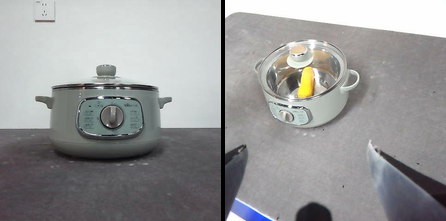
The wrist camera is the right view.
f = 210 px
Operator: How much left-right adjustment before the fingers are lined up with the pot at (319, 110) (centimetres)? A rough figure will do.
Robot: 2 cm to the right
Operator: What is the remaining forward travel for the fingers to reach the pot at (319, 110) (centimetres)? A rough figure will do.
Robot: 37 cm
